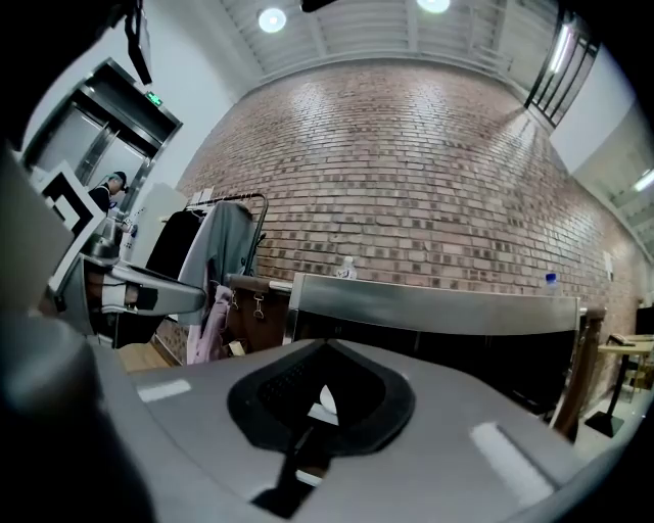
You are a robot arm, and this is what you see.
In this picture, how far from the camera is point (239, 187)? 119.7 centimetres.
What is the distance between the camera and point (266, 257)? 93.3 centimetres.
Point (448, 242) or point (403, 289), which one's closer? Point (403, 289).
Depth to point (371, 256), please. 77.3 centimetres.
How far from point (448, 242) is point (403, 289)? 66.8 centimetres.
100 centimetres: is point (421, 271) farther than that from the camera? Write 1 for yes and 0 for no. 0
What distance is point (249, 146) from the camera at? 136.4 centimetres.
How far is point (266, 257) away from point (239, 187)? 79.7 centimetres.
